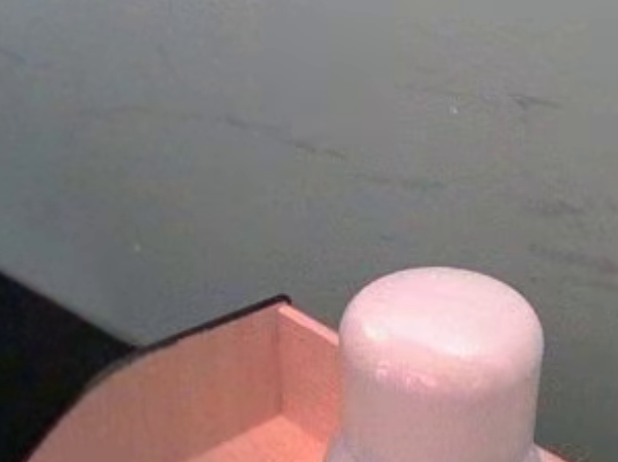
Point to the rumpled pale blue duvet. No rumpled pale blue duvet in view, so I can't say.
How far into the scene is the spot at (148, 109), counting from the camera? Approximately 0.484 metres.
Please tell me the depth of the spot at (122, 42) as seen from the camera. It's 0.480 metres away.
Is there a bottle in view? yes
